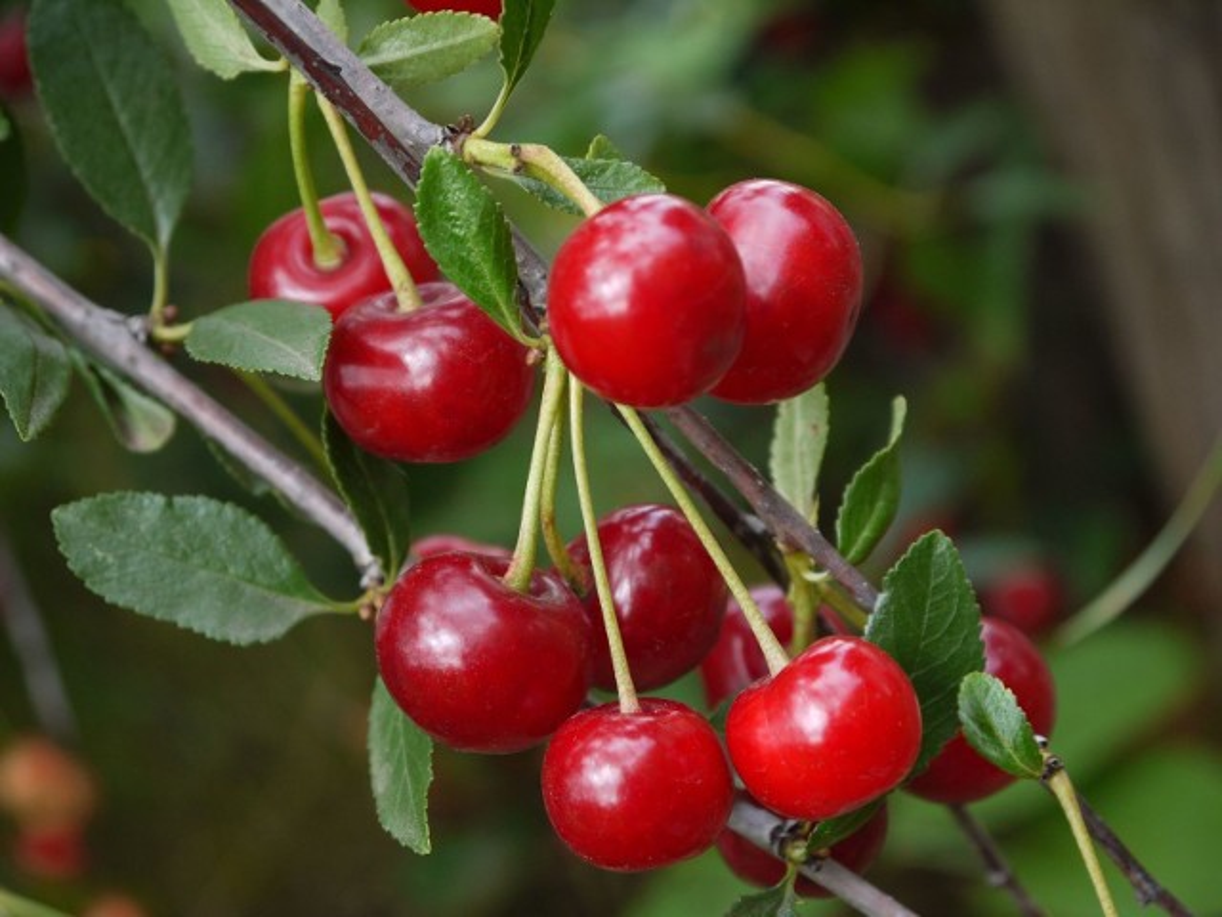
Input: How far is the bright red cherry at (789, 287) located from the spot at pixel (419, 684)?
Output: roughly 5.1cm
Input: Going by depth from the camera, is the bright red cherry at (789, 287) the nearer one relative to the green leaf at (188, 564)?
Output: yes
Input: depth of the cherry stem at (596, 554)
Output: roughly 22.0cm
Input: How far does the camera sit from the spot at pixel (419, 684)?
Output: roughly 22.3cm
